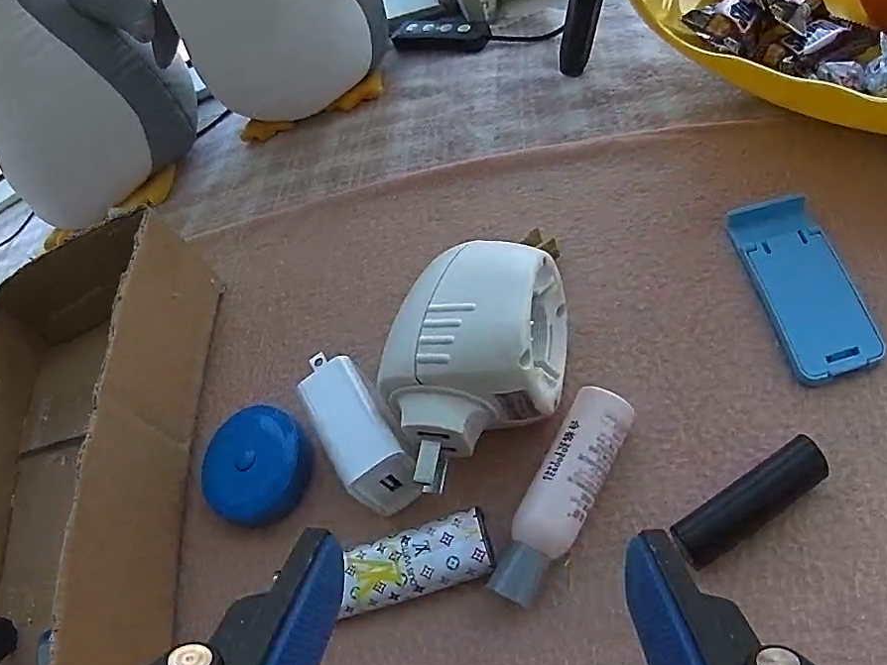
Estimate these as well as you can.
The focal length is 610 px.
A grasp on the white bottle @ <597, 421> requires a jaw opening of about 1.9 cm.
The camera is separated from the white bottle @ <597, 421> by 18.7 cm.
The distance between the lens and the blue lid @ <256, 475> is 22.3 cm.
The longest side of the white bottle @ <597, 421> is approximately 7.1 cm.
